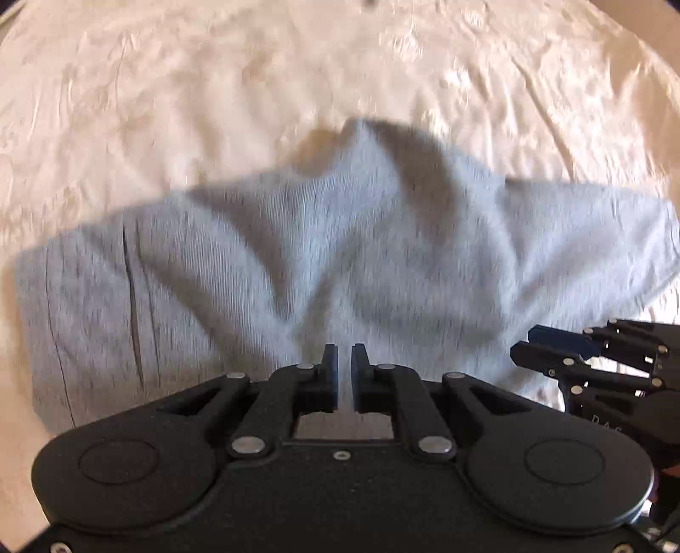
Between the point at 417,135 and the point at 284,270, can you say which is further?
the point at 417,135

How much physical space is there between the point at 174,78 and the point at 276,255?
0.702 feet

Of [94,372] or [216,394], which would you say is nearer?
[216,394]

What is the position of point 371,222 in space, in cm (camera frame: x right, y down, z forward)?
(1.8, -3.5, 20.3)

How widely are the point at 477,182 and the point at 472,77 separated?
158 millimetres

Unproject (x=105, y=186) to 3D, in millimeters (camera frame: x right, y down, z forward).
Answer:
(-193, -73, 196)

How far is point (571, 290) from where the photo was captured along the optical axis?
9.52 inches

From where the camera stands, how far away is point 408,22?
0.283m

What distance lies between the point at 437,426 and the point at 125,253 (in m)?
0.192

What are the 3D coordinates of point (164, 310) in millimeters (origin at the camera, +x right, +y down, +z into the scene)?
(-107, 20, 168)

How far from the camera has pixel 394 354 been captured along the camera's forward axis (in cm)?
20.2

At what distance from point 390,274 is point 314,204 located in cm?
6.6

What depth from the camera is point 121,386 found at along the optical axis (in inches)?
6.13

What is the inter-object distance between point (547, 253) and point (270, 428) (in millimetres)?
272

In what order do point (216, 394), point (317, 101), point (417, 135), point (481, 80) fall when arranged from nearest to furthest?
point (216, 394), point (417, 135), point (317, 101), point (481, 80)

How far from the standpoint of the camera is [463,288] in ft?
0.702

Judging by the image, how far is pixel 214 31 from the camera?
0.240 meters

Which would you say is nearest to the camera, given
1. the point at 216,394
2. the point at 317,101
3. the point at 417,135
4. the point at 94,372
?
the point at 216,394

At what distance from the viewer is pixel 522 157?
0.887ft

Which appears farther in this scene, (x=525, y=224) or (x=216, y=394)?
(x=525, y=224)

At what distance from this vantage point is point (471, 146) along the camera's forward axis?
25.9cm

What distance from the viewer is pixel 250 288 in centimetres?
18.1

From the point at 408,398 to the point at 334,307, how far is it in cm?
11.8
